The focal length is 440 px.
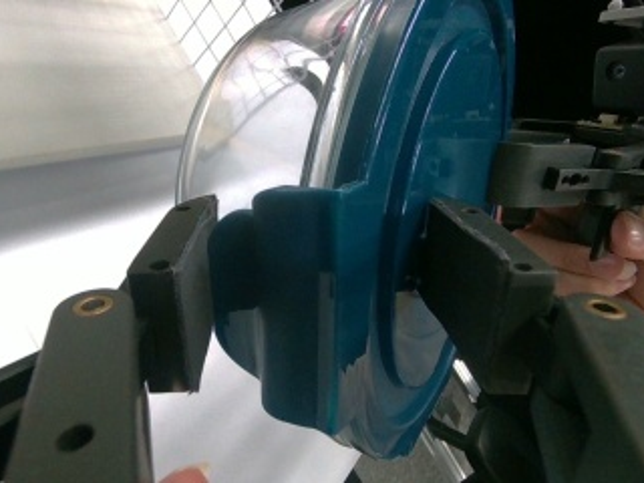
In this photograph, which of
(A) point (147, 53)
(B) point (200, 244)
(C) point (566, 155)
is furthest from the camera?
(A) point (147, 53)

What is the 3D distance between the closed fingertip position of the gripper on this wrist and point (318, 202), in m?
0.03

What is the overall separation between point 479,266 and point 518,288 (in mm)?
11

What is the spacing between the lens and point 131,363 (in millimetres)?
59

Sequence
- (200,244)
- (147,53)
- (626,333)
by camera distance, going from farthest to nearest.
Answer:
(147,53) > (200,244) > (626,333)

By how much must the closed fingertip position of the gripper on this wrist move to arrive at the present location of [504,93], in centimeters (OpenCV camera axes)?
(7.0, -5.1, 5.9)

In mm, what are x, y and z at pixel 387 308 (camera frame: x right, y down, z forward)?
(15, 16, 104)

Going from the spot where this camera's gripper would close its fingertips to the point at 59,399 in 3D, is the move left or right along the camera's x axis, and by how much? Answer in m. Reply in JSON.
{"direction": "left", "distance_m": 0.031}

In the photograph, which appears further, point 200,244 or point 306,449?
point 306,449

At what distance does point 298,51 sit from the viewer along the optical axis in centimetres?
11.9

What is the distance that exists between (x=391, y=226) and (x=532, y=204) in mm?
98

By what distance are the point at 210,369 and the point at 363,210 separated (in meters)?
0.24

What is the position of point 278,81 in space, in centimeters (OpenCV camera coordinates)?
(-1.2, -4.5, 12.1)

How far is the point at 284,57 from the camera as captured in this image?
124mm

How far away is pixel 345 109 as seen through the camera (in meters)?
0.09

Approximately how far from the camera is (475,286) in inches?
3.52

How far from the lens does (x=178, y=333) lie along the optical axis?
0.08 m

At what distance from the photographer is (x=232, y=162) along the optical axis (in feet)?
0.42

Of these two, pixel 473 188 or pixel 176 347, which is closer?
pixel 176 347

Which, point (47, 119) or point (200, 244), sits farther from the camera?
point (47, 119)

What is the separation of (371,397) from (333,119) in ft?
0.22

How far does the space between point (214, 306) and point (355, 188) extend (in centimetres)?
4.2

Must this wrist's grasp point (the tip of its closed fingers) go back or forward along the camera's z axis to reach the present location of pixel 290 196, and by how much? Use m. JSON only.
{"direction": "back", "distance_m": 0.023}

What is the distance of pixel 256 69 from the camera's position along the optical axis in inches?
5.21

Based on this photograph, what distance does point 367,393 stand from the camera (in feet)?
0.35

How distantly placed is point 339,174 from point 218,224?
2.9cm

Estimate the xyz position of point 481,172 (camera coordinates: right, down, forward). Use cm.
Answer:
(5.9, -2.6, 16.7)
